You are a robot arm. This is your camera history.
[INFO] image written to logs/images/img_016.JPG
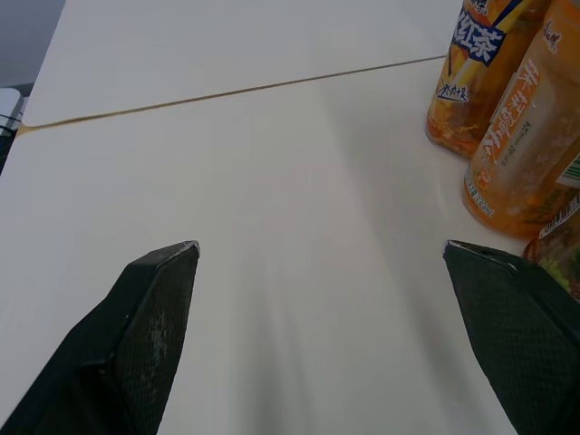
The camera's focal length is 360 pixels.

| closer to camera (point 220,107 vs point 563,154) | Point 563,154. |
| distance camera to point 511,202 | 182 mm. |
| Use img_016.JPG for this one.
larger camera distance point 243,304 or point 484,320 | Point 243,304. |
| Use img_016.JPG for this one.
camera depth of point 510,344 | 71 mm. |
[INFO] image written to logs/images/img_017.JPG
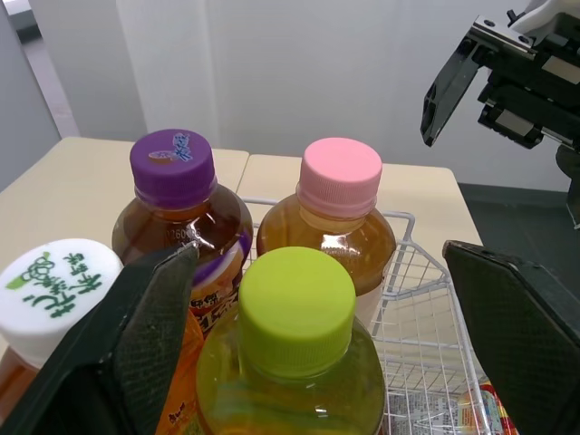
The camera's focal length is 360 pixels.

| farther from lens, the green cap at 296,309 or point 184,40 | Point 184,40. |
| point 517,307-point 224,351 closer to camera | Point 517,307. |
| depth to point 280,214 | 156 mm. |
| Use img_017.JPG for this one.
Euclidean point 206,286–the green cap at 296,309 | 77 mm. |
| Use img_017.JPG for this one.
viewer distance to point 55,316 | 75 mm. |
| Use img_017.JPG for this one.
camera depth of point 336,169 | 125 mm. |
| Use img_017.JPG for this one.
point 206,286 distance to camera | 146 mm. |
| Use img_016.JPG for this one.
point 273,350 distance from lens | 162 mm. |
